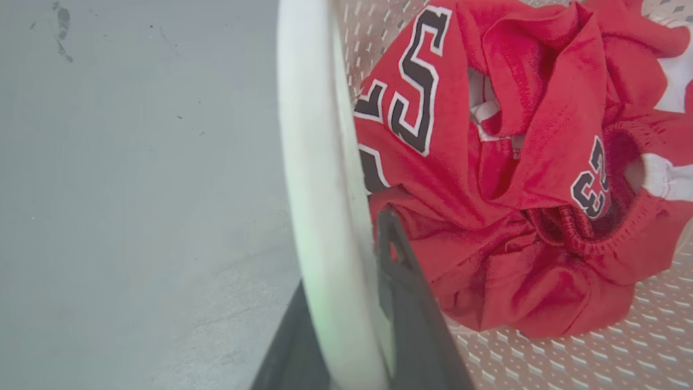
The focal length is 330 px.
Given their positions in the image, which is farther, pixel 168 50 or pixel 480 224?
pixel 168 50

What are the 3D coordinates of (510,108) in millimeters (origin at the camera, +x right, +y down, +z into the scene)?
(80, -43, 158)

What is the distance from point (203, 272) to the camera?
0.234m

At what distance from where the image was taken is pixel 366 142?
0.166 metres

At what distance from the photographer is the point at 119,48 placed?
234 mm

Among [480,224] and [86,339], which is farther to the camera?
[86,339]

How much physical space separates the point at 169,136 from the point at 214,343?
0.146m

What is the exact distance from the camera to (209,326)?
23.4 cm

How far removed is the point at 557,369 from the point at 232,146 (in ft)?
0.787

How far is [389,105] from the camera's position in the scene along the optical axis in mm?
162

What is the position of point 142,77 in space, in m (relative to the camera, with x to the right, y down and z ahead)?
(-0.139, -0.080, 0.234)

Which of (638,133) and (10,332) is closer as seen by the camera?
(638,133)

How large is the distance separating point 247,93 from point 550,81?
18.6cm

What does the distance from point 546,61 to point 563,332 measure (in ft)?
0.495

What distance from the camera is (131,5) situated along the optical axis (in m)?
0.234

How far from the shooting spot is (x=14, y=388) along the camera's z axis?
0.760 ft

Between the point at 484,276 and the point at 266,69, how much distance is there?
0.643 ft

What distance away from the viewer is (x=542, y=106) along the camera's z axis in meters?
0.156

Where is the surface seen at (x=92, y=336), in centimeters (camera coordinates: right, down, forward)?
(-17.5, 9.8, 23.3)

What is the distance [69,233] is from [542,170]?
30.1 cm

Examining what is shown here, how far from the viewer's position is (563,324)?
17.5 cm
